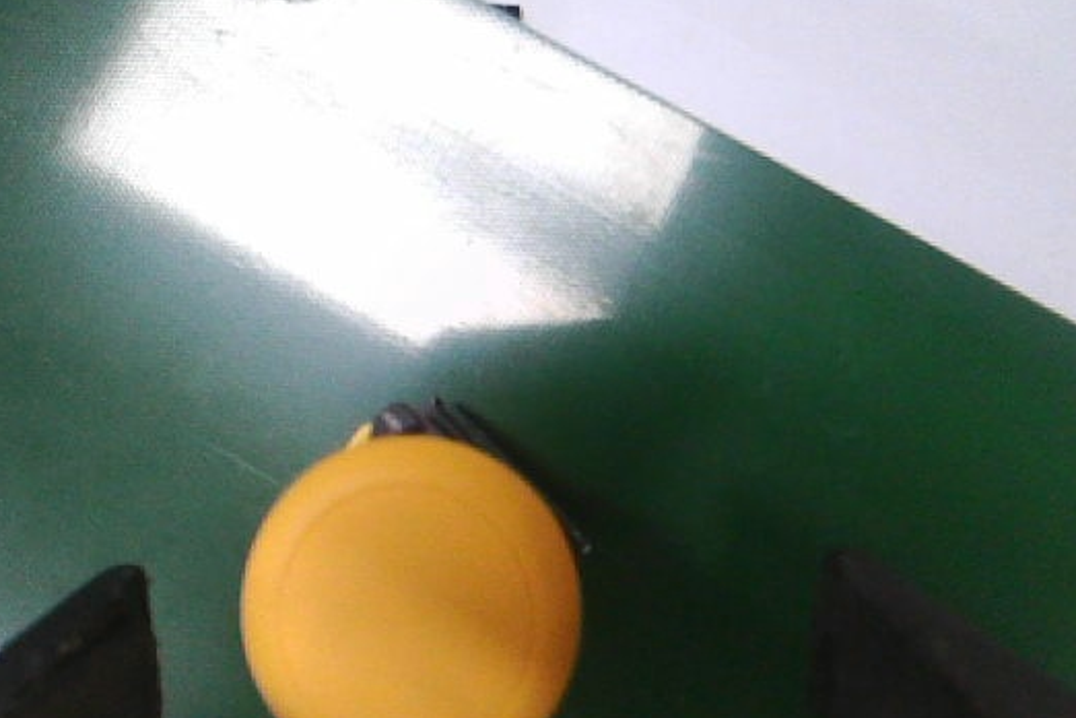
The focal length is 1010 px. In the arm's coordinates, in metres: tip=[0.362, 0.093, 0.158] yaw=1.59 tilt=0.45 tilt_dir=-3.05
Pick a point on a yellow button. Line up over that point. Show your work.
Yellow button: at (411, 615)
Going straight down, the gripper lands at: (505, 639)
Offset right in the image ≈ -0.011 m
Offset up in the image ≈ 0.002 m
Image right, in the arm's axes = (cos(yaw), sin(yaw)) = (cos(1.59), sin(1.59)) = (-0.019, 1.000)
Image up, in the arm's axes = (-sin(yaw), cos(yaw)) = (-1.000, -0.019)
Move = offset right × image right + offset up × image up = -0.011 × (-0.019, 1.000) + 0.002 × (-1.000, -0.019) = (-0.002, -0.011) m
Target = tip + move = (0.362, 0.093) + (-0.002, -0.011) = (0.360, 0.082) m
Distance to move = √((-0.002)² + (-0.011)²) = 0.011 m
Lined up already (within 0.02 m)? 0.011 < 0.02, so yes
